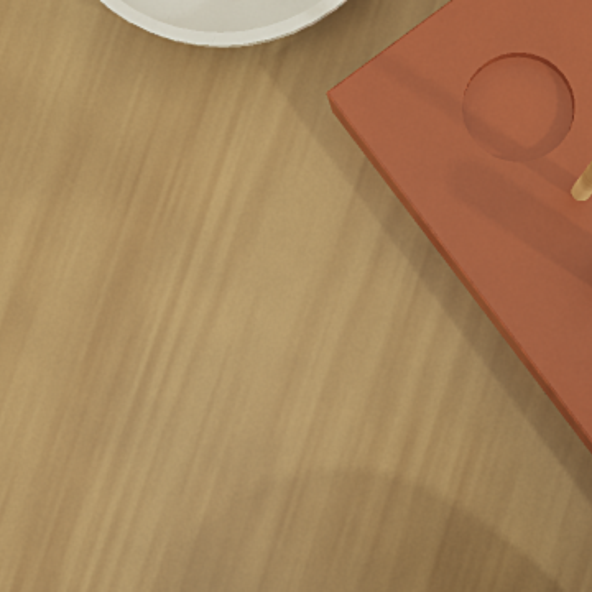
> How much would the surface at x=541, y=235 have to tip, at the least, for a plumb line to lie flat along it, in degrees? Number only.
90
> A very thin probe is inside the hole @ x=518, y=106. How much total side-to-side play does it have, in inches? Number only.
1
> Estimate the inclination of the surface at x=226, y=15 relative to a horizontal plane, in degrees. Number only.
39
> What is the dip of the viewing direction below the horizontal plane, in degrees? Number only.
81
